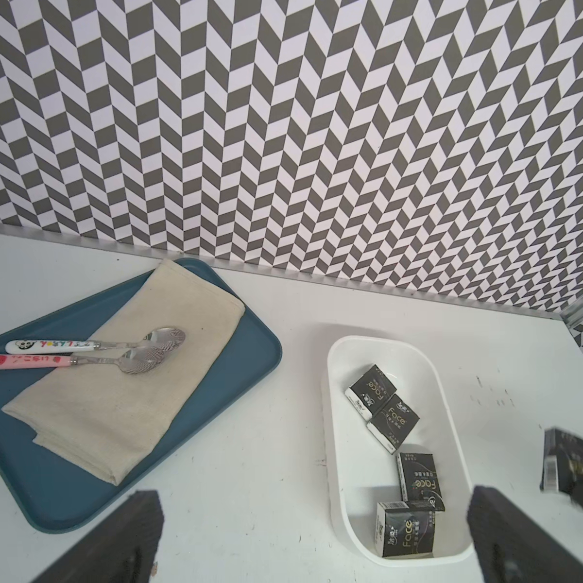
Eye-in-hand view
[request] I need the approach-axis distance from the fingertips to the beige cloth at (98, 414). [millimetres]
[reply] Approximately 206 millimetres.
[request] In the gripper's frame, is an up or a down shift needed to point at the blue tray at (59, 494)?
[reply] It's down.
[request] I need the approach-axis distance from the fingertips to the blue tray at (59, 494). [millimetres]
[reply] Approximately 143 millimetres.
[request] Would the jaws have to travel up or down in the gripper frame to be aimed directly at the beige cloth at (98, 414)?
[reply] You'd move down.
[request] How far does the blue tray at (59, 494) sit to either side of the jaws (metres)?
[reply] Estimate: 0.226 metres to the left.
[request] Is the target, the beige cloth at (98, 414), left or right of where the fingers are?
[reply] Confirmed: left.
